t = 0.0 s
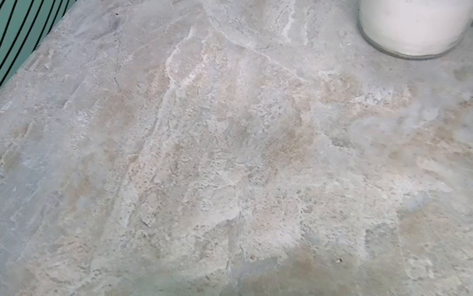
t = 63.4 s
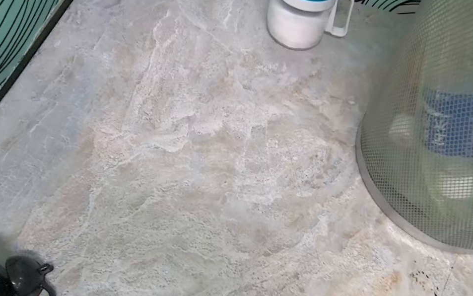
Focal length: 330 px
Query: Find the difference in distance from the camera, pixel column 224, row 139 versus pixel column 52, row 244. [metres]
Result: 0.080 m
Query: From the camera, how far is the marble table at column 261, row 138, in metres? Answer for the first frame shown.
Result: 0.218 m
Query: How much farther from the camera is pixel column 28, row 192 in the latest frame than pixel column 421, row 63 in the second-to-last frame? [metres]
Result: 0.086 m
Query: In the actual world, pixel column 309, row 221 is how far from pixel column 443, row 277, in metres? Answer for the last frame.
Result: 0.149 m
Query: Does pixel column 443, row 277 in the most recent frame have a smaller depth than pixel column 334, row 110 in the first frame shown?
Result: no
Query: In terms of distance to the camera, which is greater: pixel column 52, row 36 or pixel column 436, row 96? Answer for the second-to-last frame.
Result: pixel column 52, row 36
